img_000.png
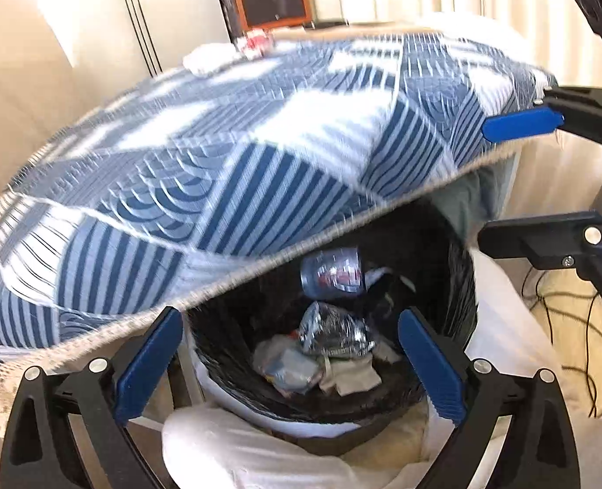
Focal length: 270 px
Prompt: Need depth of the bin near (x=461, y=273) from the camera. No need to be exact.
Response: I'd say 0.19 meters.

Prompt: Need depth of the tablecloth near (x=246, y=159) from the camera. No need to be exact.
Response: About 0.13 meters.

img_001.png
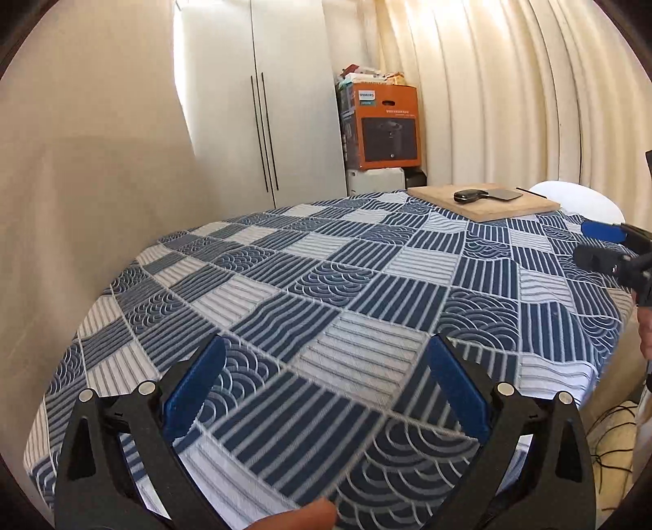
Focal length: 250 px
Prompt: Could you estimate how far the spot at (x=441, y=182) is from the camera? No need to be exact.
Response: Around 1.33 meters.

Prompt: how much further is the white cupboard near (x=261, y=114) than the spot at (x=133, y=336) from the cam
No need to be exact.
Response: By about 1.10 meters.

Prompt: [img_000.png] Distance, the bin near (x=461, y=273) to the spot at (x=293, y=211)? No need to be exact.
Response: Around 0.15 meters, point to point.

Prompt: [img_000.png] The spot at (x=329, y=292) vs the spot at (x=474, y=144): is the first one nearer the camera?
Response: Nope.

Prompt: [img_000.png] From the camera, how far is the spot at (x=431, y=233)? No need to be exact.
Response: Somewhere near 0.24 meters.

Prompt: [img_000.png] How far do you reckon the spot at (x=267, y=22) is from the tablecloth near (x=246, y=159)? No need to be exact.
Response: The distance is about 1.51 meters.

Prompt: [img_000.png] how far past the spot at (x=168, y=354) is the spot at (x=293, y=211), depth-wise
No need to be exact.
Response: 0.07 meters behind.

